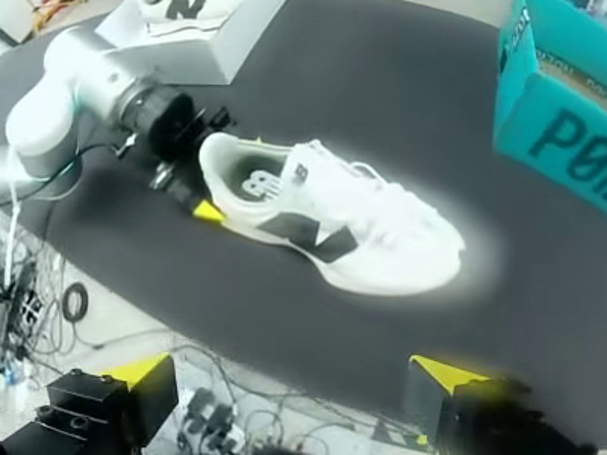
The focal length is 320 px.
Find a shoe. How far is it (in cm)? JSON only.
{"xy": [371, 238], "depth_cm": 28.6}
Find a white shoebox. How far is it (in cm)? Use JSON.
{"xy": [189, 56], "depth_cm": 42.0}
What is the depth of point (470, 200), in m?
0.358
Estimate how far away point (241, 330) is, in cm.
35.9
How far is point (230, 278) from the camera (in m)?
0.378
